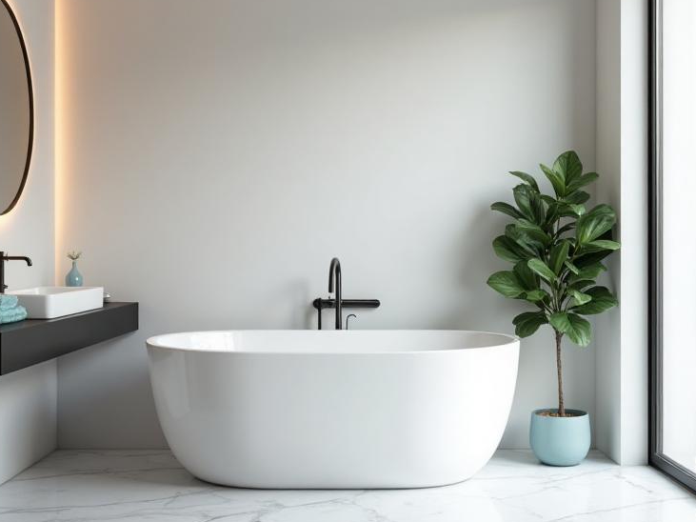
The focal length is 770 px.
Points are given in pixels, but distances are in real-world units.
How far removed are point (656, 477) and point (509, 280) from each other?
1013mm

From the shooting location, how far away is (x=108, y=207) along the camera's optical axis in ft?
12.2

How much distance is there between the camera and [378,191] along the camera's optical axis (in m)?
3.72

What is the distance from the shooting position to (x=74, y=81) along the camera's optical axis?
3734 mm

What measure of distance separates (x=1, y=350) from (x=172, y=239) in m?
1.40

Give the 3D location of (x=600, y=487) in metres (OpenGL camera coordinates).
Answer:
(1.00, -0.90, -3.06)

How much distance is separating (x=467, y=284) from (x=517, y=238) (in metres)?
0.40

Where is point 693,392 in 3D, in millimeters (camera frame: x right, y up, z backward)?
(1331, -508, -2956)

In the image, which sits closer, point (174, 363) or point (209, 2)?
point (174, 363)

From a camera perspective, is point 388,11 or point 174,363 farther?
point 388,11

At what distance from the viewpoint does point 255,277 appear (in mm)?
3710

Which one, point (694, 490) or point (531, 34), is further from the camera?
point (531, 34)

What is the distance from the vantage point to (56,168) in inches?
147

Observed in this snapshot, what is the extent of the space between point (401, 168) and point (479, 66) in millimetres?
621

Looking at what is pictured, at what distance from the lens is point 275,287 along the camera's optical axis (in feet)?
12.2

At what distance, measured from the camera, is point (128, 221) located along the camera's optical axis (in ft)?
12.2

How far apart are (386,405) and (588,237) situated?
119 centimetres

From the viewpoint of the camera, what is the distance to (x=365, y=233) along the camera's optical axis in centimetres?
372

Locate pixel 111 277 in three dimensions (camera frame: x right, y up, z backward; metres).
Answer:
(-1.14, -0.08, -3.72)

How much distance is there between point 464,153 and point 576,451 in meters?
1.46

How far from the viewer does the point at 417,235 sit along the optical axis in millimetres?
3714
